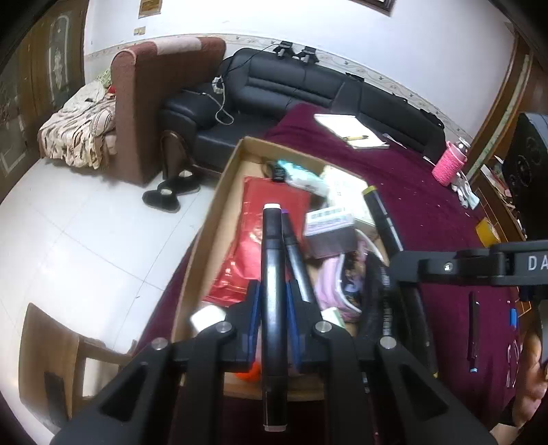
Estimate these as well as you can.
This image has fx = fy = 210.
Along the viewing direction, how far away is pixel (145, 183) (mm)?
1244
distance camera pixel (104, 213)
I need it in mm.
1055
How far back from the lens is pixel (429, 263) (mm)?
90
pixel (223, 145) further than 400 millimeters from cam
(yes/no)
Yes.
